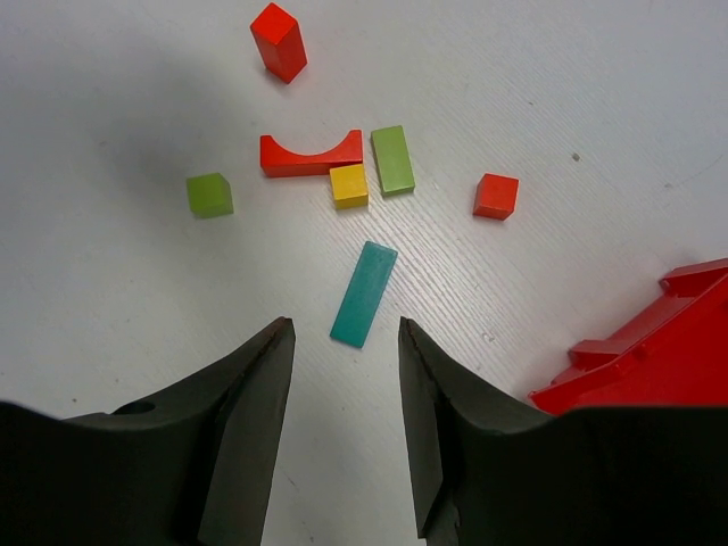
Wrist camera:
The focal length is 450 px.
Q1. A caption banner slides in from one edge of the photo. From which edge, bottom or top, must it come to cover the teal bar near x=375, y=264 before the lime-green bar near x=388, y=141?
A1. Bottom.

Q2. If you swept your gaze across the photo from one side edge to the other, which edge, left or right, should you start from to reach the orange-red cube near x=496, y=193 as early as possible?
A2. Right.

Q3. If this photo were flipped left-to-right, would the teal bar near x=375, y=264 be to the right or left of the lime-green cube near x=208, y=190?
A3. Left.

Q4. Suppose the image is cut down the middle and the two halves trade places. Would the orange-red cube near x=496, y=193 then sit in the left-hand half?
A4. Yes.

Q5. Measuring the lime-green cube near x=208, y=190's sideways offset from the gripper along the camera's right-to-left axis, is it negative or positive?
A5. Positive.

